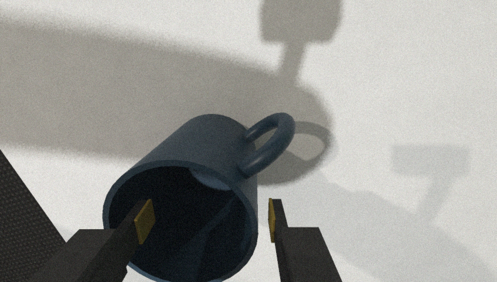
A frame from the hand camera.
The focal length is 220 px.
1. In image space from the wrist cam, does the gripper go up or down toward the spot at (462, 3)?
Up.
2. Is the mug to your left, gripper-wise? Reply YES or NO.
YES.
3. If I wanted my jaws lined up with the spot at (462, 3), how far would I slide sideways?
169 mm right.
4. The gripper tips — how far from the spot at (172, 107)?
100 mm.
